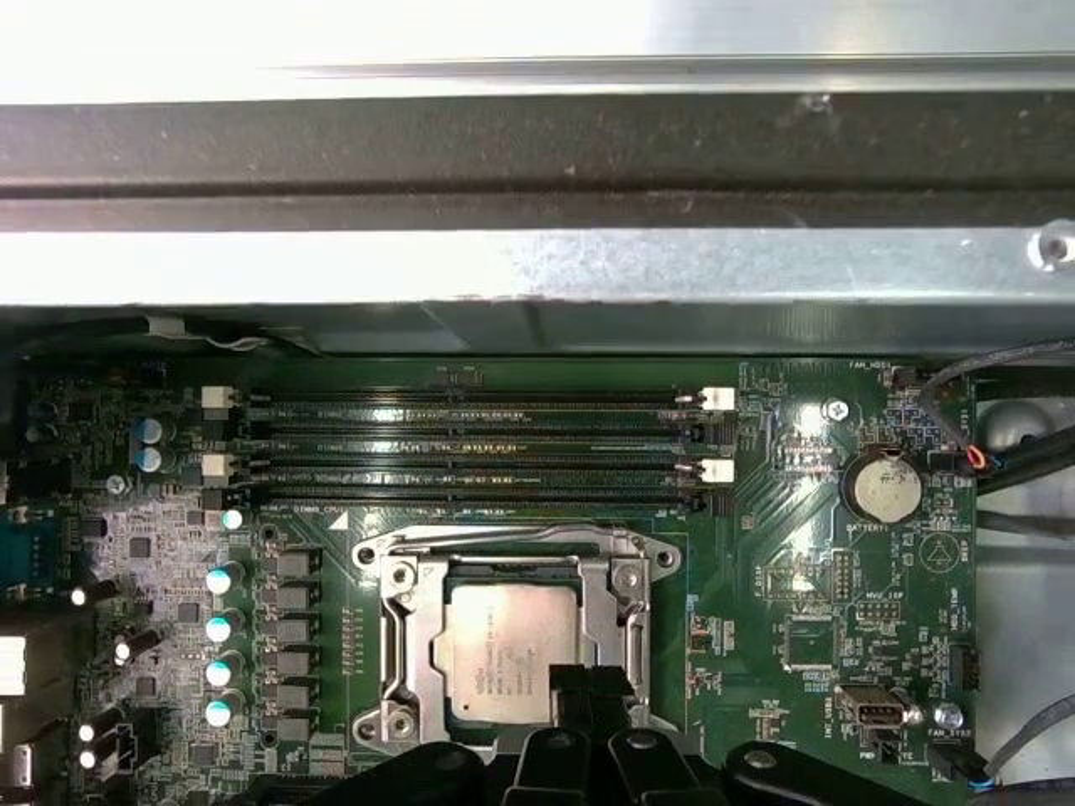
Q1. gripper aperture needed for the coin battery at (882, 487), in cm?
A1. 2.3 centimetres

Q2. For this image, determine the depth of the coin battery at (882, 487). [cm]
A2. 19.9 centimetres

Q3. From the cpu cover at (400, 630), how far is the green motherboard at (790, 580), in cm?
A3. 12.2 centimetres

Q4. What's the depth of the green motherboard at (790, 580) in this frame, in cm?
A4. 20.6 centimetres

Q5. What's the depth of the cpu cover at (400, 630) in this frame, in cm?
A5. 20.6 centimetres

